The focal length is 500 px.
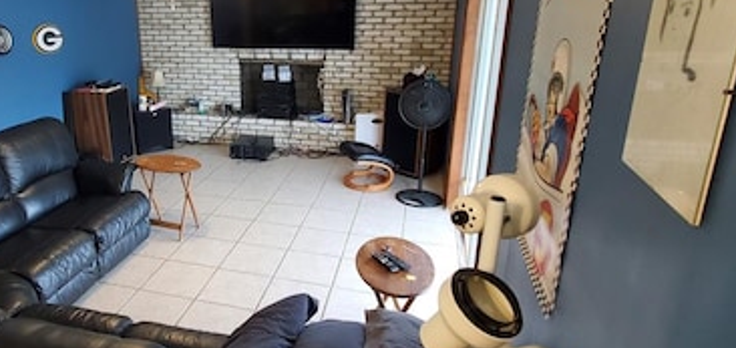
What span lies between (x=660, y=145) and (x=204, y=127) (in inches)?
231

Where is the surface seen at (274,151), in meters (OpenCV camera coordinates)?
(-1.16, -0.27, 5.90)

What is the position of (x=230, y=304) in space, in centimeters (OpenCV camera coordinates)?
(-87, 81, 301)

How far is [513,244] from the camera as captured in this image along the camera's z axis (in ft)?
6.70

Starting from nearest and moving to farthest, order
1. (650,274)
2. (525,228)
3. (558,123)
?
1. (650,274)
2. (525,228)
3. (558,123)

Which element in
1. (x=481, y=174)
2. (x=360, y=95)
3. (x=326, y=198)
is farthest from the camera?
(x=360, y=95)

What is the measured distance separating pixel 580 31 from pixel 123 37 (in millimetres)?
5740

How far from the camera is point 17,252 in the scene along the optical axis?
2594mm

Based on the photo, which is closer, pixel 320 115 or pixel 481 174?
pixel 481 174

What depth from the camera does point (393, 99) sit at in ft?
17.0

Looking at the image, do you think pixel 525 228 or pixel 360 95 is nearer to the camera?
pixel 525 228

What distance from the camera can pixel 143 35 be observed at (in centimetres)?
593

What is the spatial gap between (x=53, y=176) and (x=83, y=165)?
264mm

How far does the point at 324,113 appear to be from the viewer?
590cm

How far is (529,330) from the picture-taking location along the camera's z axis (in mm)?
1731

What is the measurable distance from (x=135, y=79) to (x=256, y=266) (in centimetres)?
382

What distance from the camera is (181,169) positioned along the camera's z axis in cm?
369

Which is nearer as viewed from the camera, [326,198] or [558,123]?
[558,123]

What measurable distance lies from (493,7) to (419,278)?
2228 millimetres

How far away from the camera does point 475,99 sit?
14.3 feet

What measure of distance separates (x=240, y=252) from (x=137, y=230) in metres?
0.78

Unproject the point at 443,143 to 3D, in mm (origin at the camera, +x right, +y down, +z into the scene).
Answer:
(685, -305, 5241)

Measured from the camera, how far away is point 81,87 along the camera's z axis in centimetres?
493
